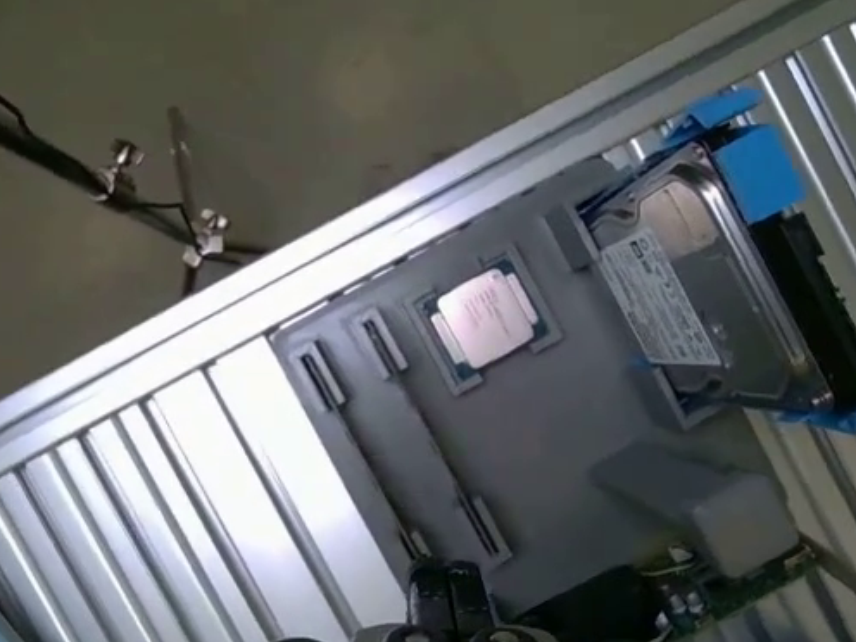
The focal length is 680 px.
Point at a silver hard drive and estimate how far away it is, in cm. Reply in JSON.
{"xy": [686, 273], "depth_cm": 25.7}
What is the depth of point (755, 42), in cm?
36.7
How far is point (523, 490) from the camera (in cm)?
36.2
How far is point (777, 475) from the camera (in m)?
0.368
